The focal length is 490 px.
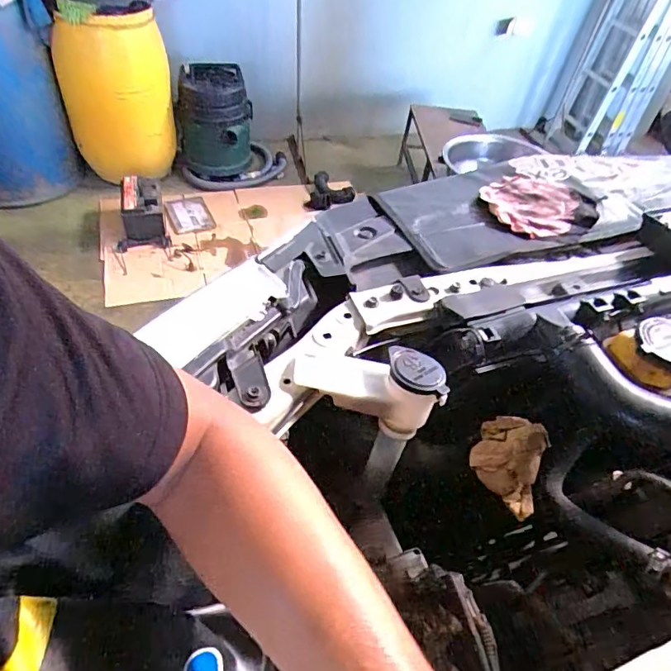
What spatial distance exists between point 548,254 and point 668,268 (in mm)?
149

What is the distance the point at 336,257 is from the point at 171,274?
1939 mm

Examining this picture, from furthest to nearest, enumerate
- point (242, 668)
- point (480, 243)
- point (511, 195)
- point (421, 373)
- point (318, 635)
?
point (511, 195), point (480, 243), point (421, 373), point (242, 668), point (318, 635)

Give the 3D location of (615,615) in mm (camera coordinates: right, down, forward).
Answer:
(283, 283, 494)

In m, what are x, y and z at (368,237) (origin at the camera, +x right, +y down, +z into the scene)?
(0.044, -0.133, 0.666)

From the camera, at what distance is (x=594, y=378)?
505 mm

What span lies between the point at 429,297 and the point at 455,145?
6.476 feet

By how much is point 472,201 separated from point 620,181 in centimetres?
28.1

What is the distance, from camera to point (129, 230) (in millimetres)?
2540

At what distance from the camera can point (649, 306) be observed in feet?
1.935

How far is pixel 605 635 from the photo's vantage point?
494 millimetres

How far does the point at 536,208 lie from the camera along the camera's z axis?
2.347ft

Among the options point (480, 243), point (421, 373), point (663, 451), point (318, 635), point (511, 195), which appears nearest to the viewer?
point (318, 635)

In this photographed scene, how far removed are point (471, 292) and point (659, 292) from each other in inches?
9.15

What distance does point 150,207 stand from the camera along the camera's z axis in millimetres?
2507

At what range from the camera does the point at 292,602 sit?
24.4cm

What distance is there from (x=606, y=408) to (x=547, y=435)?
6.4cm

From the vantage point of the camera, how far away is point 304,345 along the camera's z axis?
0.507 metres

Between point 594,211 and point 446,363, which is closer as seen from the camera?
point 446,363

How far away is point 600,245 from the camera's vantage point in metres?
0.666

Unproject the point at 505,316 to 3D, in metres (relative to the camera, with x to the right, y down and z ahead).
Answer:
(0.191, -0.022, 0.549)

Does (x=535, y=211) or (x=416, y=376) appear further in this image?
(x=535, y=211)
